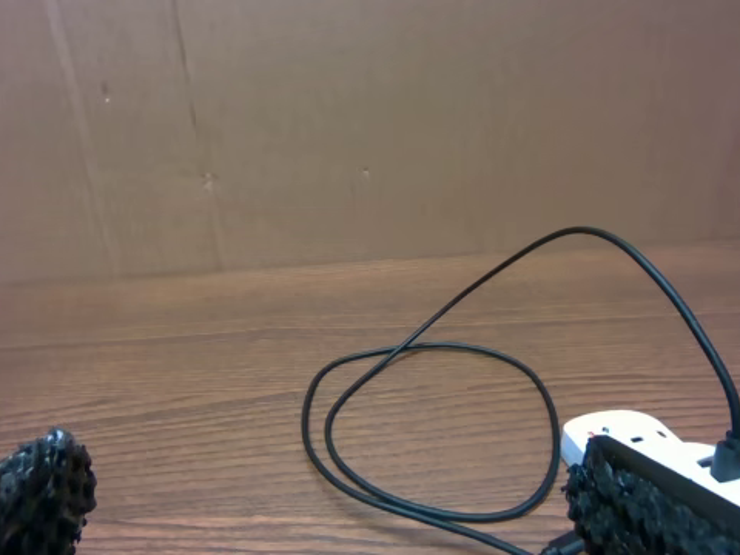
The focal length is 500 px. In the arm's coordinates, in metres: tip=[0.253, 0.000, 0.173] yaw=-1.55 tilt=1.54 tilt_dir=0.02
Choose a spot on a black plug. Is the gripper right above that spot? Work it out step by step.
Black plug: at (733, 454)
Going straight down, the gripper lands: below the picture
Error right in the picture ≈ 0.175 m
Error up in the picture ≈ 0.101 m
Picture right, in the arm's axes = (cos(yaw), sin(yaw)) = (cos(-1.55), sin(-1.55)) = (0.021, -1.000)
Picture up, in the arm's axes = (-sin(yaw), cos(yaw)) = (1.000, 0.021)
Move = error right × picture right + error up × picture up = 0.175 × (0.021, -1.000) + 0.101 × (1.000, 0.021) = (0.105, -0.173) m
Target = tip + move = (0.253, 0.000) + (0.105, -0.173) = (0.358, -0.173) m
Length of the move = √(0.105² + (-0.173)²) = 0.202 m
Lined up (within 0.02 m)? 0.202 ≥ 0.02, so no
